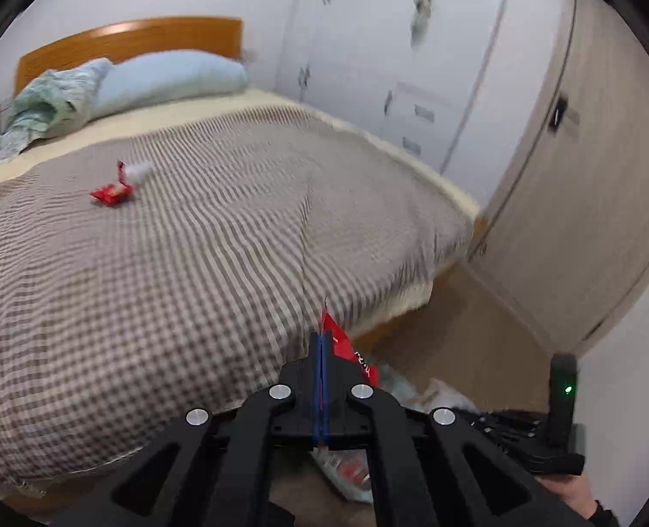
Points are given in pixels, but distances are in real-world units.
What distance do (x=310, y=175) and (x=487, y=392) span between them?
0.903 meters

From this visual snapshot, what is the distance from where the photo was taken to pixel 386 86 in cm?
121.8

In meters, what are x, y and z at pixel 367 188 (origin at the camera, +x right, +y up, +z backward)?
(0.090, 0.156, -0.533)

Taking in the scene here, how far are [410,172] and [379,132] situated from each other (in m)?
0.877

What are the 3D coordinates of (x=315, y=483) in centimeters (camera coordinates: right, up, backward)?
(-1.8, -51.2, -46.3)

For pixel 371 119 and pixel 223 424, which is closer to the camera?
pixel 223 424

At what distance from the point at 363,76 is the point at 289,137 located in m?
1.034

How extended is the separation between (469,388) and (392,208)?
69.2 cm

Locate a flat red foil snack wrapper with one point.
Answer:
[347,347]

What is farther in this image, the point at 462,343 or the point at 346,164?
the point at 462,343

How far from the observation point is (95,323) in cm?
17.6

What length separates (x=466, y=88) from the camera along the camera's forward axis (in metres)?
0.916

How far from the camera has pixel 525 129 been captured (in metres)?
0.796

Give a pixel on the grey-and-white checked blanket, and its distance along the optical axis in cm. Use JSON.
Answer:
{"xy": [219, 251], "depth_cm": 29.5}

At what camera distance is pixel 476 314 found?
102.4cm

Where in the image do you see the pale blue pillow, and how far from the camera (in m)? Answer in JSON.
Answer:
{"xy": [172, 76], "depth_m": 0.863}

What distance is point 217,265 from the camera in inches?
10.99

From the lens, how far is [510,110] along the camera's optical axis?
2.661 ft

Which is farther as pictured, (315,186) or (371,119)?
(371,119)

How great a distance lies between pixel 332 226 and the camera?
0.397m
